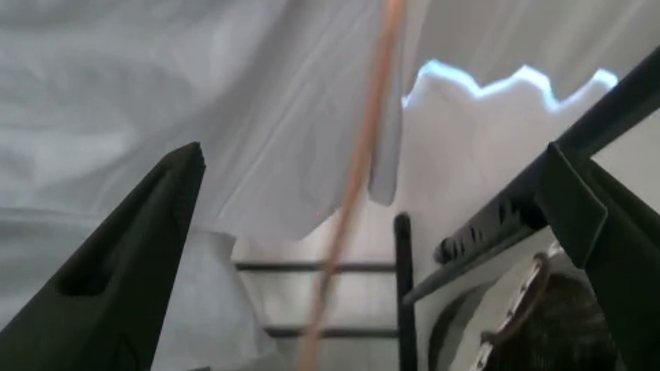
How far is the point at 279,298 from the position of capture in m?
1.01

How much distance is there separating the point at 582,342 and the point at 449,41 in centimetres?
72.4

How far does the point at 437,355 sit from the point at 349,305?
8.45 inches

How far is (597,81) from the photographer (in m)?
1.15

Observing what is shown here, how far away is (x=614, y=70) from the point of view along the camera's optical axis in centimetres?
109.8

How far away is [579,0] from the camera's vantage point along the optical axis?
0.90 m

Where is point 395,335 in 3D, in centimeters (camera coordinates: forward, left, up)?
(99.0, -14.6, -33.0)

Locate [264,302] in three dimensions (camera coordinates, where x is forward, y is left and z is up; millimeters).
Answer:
(1006, 147, -260)

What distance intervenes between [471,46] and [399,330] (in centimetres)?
68.8

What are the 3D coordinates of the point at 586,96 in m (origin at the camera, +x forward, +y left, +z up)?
(1.165, -0.691, 0.239)

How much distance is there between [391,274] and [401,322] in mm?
107

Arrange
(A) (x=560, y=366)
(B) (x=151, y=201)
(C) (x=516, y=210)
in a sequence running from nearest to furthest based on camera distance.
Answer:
1. (B) (x=151, y=201)
2. (C) (x=516, y=210)
3. (A) (x=560, y=366)

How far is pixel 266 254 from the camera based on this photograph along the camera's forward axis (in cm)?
104.5

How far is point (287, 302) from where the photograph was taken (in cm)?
100.6

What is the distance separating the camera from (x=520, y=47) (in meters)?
1.05

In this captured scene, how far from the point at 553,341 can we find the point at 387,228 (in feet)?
1.40

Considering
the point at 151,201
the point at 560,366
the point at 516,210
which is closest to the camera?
the point at 151,201

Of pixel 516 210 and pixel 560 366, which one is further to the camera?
pixel 560 366

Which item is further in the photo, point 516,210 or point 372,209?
point 372,209

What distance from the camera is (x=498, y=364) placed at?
3.089ft

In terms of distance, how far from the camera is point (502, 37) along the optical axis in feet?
3.35

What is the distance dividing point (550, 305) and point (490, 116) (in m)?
0.49
